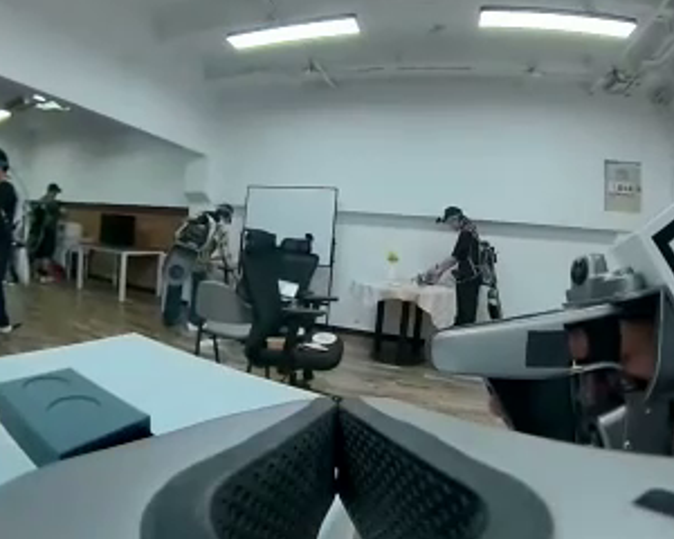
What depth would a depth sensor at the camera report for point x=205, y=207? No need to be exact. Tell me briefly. About 4.4 m from the camera.
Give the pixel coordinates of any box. x=66, y=414
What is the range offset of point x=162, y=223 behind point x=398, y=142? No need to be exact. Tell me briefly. Looks like 1.1 m.
